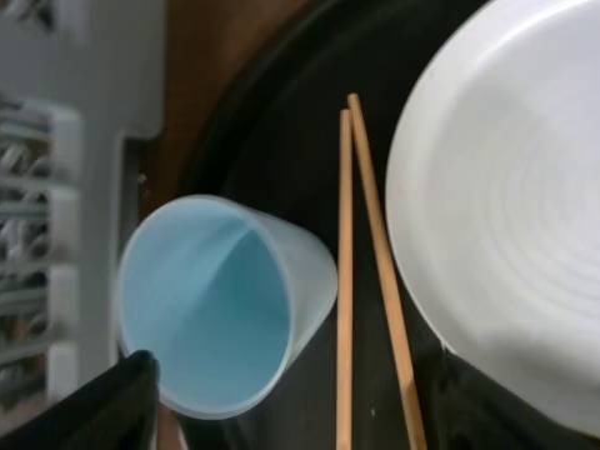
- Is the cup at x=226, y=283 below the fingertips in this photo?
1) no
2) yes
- 1)
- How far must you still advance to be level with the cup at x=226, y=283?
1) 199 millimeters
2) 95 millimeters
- 2)
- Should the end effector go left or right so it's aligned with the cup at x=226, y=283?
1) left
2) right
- 1)
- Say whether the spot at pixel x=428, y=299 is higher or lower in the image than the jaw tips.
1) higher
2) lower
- 1)
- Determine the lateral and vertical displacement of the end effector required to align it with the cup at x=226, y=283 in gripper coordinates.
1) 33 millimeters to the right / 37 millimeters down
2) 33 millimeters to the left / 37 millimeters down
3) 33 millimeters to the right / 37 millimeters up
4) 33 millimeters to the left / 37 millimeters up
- 2)
